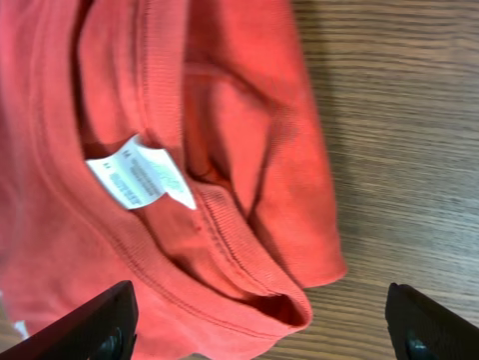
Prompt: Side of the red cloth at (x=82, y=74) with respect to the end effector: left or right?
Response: Confirmed: left.

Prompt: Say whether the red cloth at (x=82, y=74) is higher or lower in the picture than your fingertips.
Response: The red cloth at (x=82, y=74) is higher in the picture.

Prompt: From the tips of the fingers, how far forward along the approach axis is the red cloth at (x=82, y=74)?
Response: Looks like 5.4cm.

